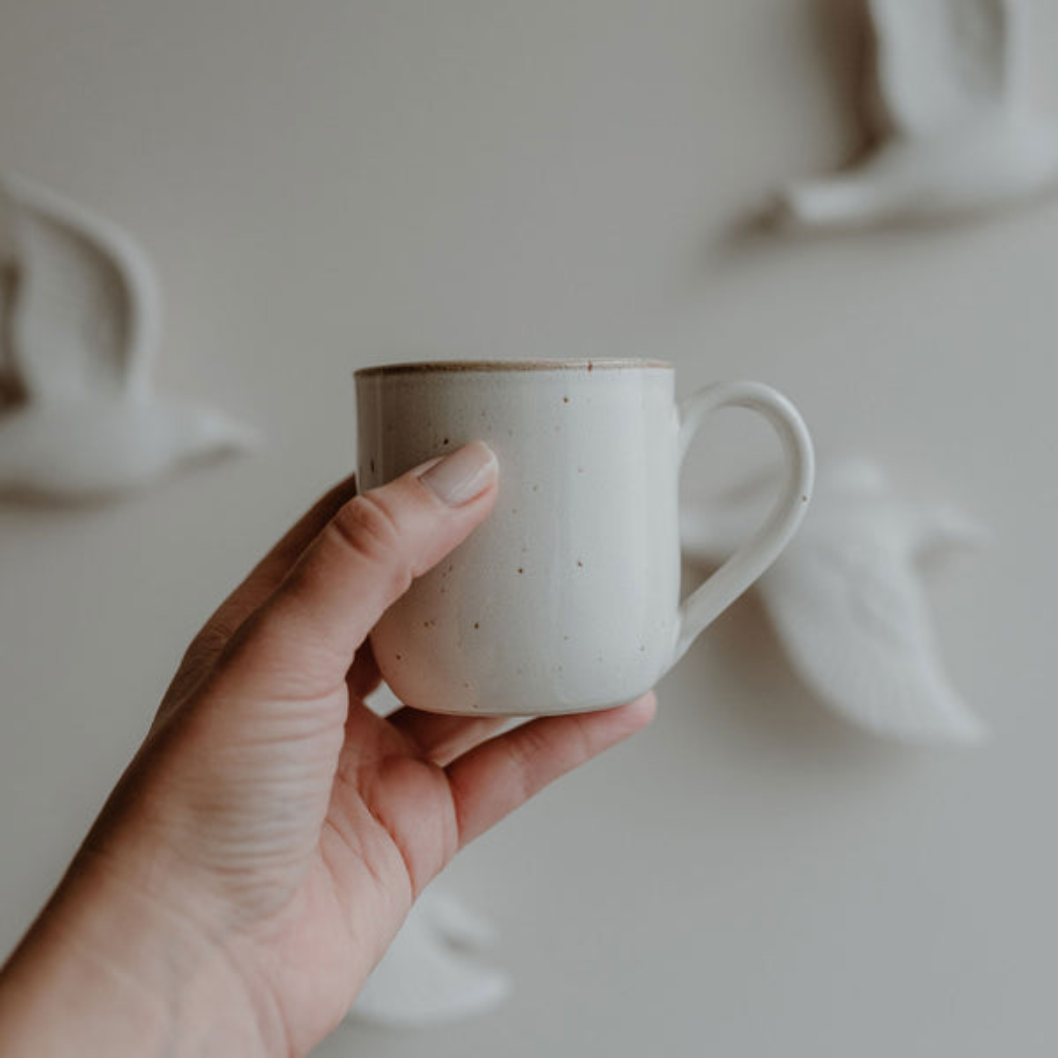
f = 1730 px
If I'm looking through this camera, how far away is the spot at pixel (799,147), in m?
0.583 m or so.
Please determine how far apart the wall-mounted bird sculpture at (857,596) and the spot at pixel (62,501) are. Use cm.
About 28.1 cm apart.
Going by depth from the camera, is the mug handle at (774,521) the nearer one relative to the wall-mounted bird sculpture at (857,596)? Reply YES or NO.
YES
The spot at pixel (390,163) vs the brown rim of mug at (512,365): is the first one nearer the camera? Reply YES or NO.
NO
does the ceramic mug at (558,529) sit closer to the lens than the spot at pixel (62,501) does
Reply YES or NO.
YES
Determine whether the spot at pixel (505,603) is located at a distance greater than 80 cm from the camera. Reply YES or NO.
NO
